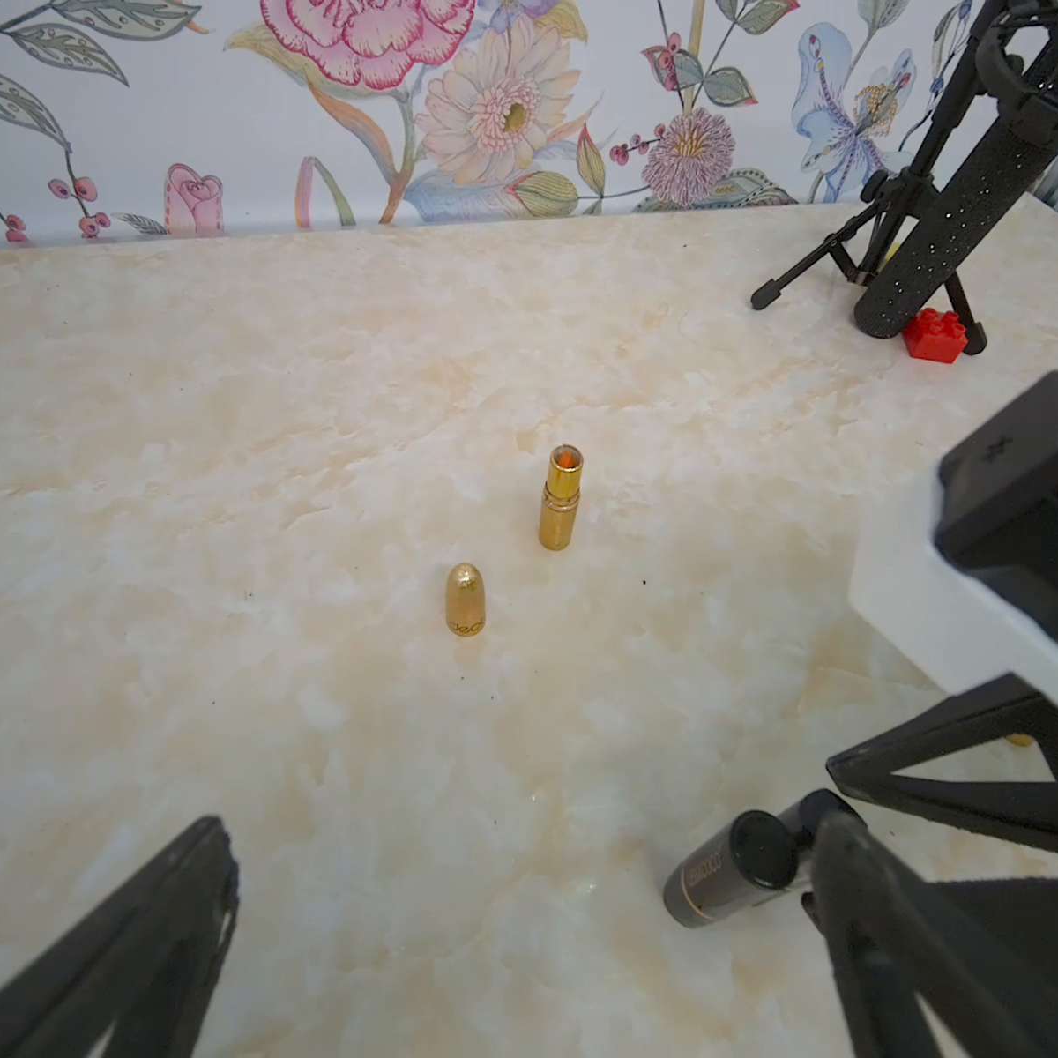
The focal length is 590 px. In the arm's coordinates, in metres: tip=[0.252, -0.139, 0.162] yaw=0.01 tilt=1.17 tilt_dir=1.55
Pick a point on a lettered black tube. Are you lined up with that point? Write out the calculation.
Lettered black tube: pixel (732, 872)
Spot straight below the gripper: (492, 961)
Gap right in the image ≈ 0.064 m
Gap up in the image ≈ 0.012 m
Image right, in the arm's axes = (cos(yaw), sin(yaw)) = (cos(0.01), sin(0.01)) = (1.000, 0.010)
Image up, in the arm's axes = (-sin(yaw), cos(yaw)) = (-0.010, 1.000)
Move = gap right · image right + gap up · image up = 0.064 · (1.000, 0.010) + 0.012 · (-0.010, 1.000) = (0.064, 0.013) m
Goal = tip + move = (0.252, -0.139) + (0.064, 0.013) = (0.316, -0.126) m
Distance to move = √(0.064² + 0.013²) = 0.065 m
Lined up (within 0.02 m)? 0.065 ≥ 0.02, so no
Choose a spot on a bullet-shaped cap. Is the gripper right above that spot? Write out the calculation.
Bullet-shaped cap: pixel (465, 601)
Spot straight below the gripper: (492, 961)
Gap right in the image ≈ -0.018 m
Gap up in the image ≈ 0.122 m
Image right, in the arm's axes = (cos(yaw), sin(yaw)) = (cos(0.01), sin(0.01)) = (1.000, 0.010)
Image up, in the arm's axes = (-sin(yaw), cos(yaw)) = (-0.010, 1.000)
Move = gap right · image right + gap up · image up = -0.018 · (1.000, 0.010) + 0.122 · (-0.010, 1.000) = (-0.019, 0.122) m
Goal = tip + move = (0.252, -0.139) + (-0.019, 0.122) = (0.233, -0.017) m
Distance to move = √((-0.019)² + 0.122²) = 0.123 m
Lined up (within 0.02 m)? 0.123 ≥ 0.02, so no
